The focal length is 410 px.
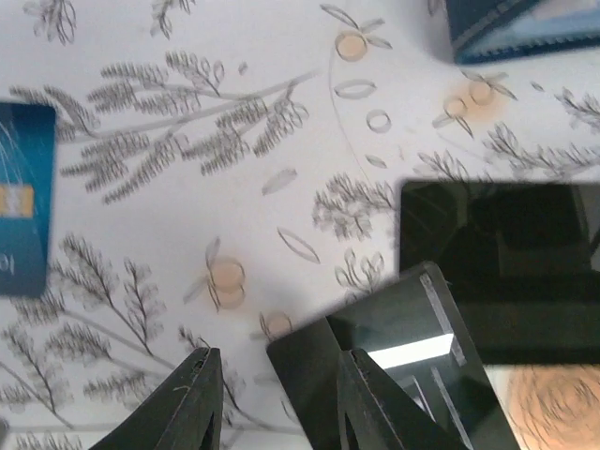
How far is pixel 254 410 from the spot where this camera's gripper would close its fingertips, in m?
0.03

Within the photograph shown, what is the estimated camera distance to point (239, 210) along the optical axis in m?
0.11

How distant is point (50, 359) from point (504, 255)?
0.13m

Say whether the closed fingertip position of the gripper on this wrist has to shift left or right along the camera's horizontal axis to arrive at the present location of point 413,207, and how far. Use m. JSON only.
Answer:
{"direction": "right", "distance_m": 0.036}

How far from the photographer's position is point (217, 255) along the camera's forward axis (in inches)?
4.42

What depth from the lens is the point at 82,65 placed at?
10.8 cm

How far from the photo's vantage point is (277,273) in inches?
4.49

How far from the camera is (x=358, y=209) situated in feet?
0.38

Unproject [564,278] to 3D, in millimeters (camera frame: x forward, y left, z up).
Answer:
(123, -77, -16)

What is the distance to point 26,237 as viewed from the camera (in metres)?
0.11

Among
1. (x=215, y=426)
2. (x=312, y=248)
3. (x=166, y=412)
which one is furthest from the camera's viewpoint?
(x=312, y=248)

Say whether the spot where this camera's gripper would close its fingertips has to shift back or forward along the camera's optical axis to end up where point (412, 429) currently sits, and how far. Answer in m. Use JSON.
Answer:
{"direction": "back", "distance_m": 0.036}

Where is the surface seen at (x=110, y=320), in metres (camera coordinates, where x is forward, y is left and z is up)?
(0.109, 0.053, -0.026)

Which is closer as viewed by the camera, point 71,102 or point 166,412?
point 166,412

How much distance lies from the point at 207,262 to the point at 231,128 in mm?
38

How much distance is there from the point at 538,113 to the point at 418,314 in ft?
0.22

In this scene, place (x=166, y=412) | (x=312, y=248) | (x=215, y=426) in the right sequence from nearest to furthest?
(x=166, y=412) < (x=215, y=426) < (x=312, y=248)

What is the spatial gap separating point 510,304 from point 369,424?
0.231ft

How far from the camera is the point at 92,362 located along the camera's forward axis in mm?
109

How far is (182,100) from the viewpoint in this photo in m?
0.11

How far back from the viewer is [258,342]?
11.4cm

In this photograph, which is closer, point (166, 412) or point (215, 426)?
point (166, 412)

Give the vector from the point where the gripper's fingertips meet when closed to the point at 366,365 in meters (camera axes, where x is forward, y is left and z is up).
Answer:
(-0.013, -0.017, 0.006)

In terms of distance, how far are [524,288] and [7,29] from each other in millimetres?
163

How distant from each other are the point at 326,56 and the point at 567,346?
110 millimetres

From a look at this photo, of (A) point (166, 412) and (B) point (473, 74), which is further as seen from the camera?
(B) point (473, 74)

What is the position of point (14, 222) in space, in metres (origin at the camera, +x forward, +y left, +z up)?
(0.106, 0.079, 0.001)
